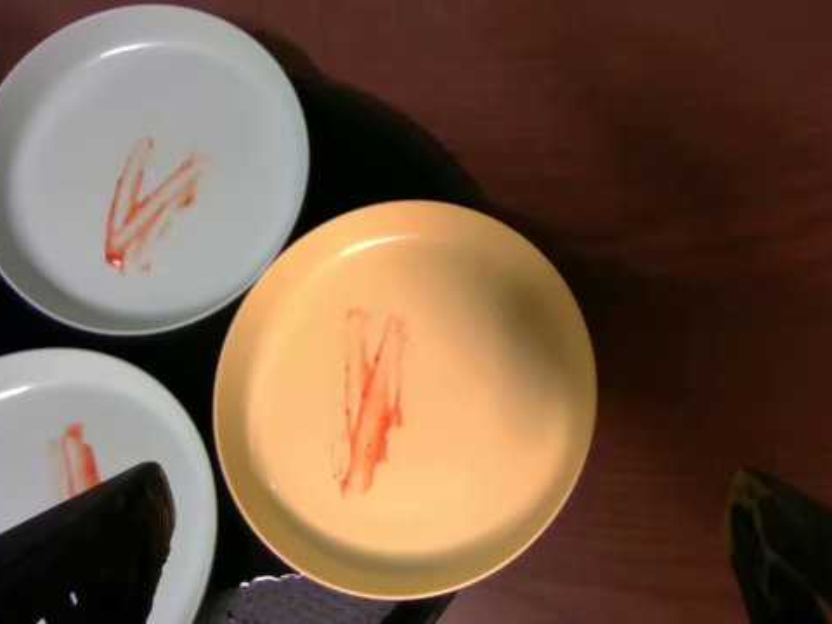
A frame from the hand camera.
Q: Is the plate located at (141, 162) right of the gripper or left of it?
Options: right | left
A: left
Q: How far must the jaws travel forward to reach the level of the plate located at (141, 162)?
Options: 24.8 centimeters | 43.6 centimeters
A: 24.8 centimeters
